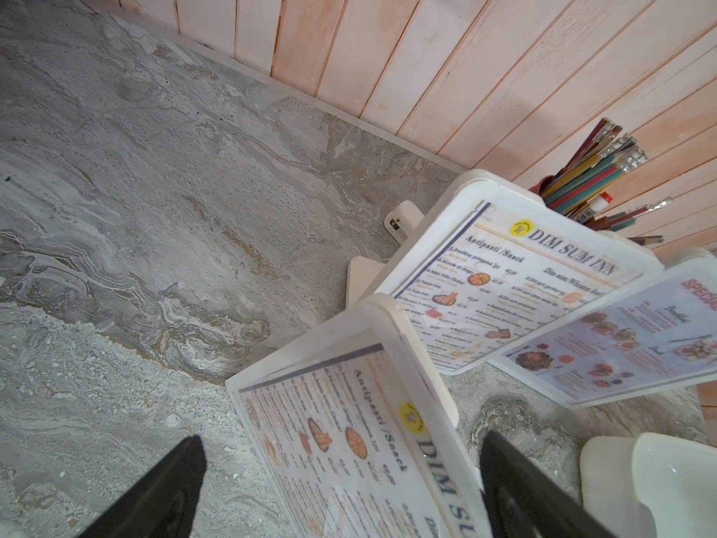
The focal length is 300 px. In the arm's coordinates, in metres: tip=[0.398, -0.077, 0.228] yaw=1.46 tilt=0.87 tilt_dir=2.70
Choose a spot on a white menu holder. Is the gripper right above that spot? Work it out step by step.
White menu holder: pixel (425, 373)
Going straight down, the gripper lands at: (275, 416)
Offset right in the picture ≈ 0.033 m
Offset up in the picture ≈ 0.021 m
Picture right, in the arm's axes = (cos(yaw), sin(yaw)) = (cos(1.46), sin(1.46)) = (0.111, 0.994)
Picture up, in the arm's axes = (-sin(yaw), cos(yaw)) = (-0.994, 0.111)
Move = offset right · picture right + offset up · picture up = 0.033 · (0.111, 0.994) + 0.021 · (-0.994, 0.111) = (-0.017, 0.035) m
Target = tip + move = (0.398, -0.077) + (-0.017, 0.035) = (0.381, -0.042) m
Length of the move = √((-0.017)² + 0.035²) = 0.039 m
Lined up (within 0.02 m)? 0.039 ≥ 0.02, so no
